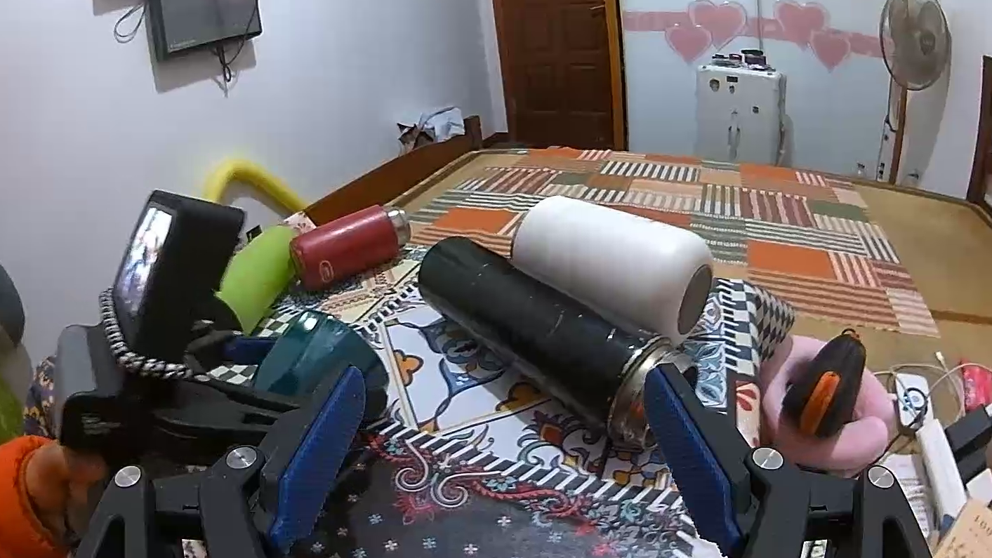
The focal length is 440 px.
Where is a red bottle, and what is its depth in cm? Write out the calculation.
Position in the image: (364, 240)
Edges: (340, 217), (363, 271)
Apparent size = sqrt((363 - 340)^2 + (271 - 217)^2) = 59 px
Actual size ≈ 6.1 cm
Distance from the camera = focal length * actual size / apparent size = 440 * 6.1 / 59 = 45.5 cm
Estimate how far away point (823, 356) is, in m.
0.36
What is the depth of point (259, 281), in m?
0.37
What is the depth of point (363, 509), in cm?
19.4
